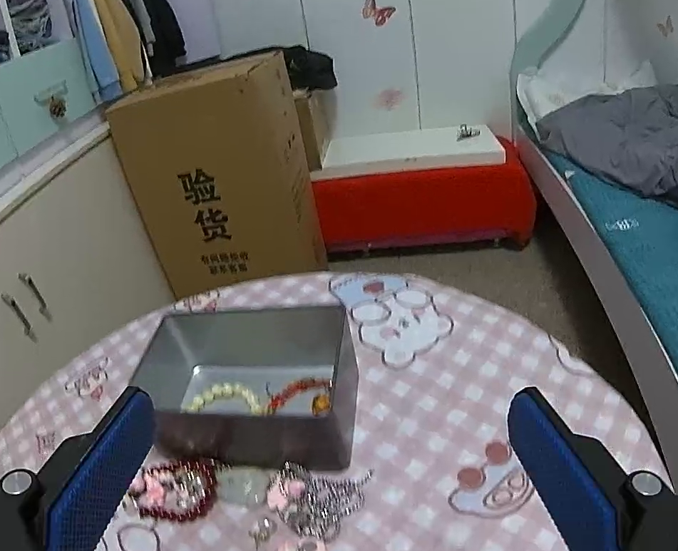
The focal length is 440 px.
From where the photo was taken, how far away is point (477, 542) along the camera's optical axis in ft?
0.701

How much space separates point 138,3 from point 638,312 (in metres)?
1.639

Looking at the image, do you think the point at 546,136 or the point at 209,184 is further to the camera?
the point at 546,136

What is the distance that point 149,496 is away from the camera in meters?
0.266

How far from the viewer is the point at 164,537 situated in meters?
0.239

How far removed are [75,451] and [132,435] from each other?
2.0cm

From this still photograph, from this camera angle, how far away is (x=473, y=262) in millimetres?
1557

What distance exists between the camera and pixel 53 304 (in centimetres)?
84.2

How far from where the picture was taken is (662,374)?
0.623 m

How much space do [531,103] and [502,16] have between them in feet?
1.176

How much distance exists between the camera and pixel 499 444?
0.866ft

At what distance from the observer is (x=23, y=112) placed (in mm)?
827

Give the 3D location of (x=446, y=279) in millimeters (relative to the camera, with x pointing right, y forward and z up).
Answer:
(376, 1514, -15)

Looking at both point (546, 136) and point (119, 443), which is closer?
point (119, 443)

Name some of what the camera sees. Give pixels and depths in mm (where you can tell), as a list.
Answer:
- dark red bead bracelet (175, 491)
- tall cardboard box (222, 182): 1097 mm
- pale bead bracelet (222, 393)
- red bench (420, 200): 1455 mm
- round pink-checked table (402, 517): 237 mm
- grey metal tin (259, 373): 348 mm

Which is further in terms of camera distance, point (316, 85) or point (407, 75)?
point (407, 75)

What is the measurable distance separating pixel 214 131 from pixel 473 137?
0.945 metres

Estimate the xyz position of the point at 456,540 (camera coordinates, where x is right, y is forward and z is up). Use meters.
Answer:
(0.069, 0.217, -0.155)
